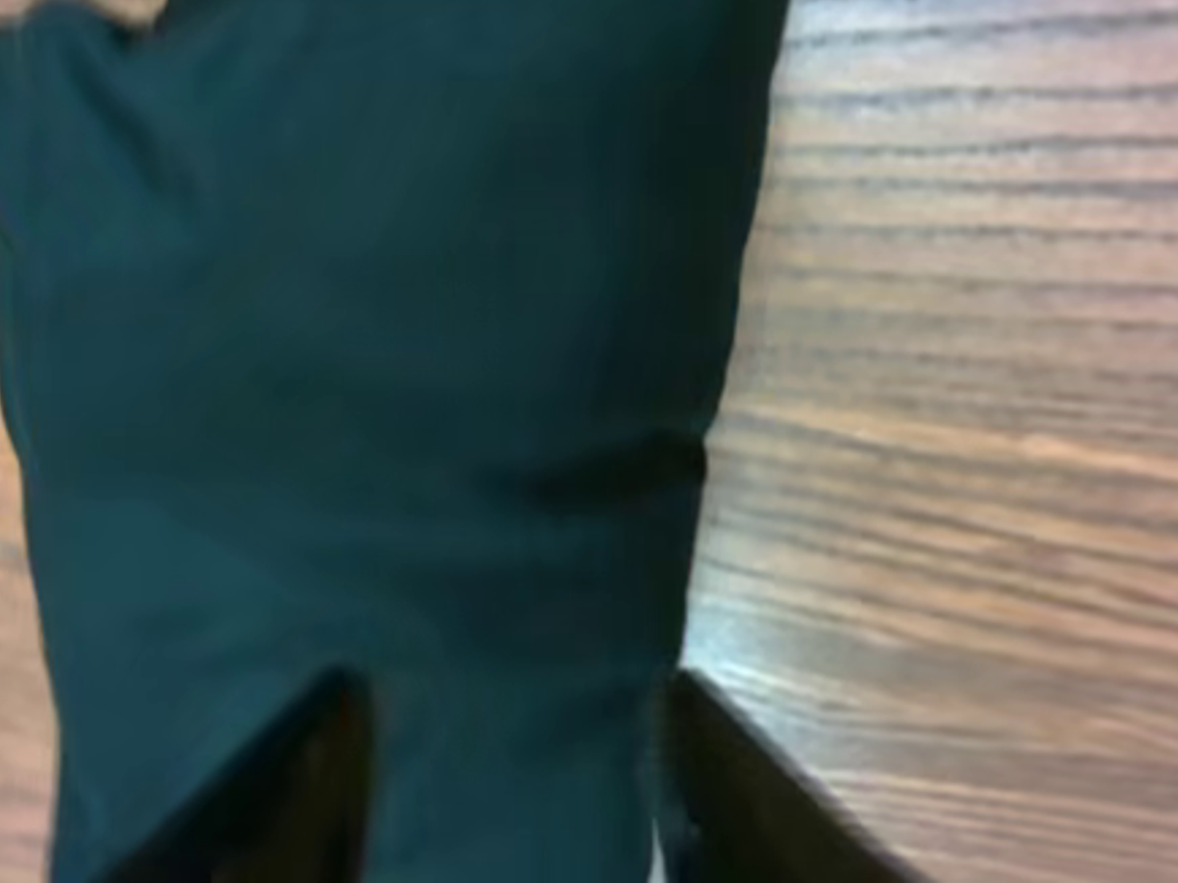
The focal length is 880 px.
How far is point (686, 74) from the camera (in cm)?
15.8
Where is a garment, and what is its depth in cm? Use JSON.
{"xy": [372, 188], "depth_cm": 17.2}
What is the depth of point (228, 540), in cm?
20.2
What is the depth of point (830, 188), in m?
0.177
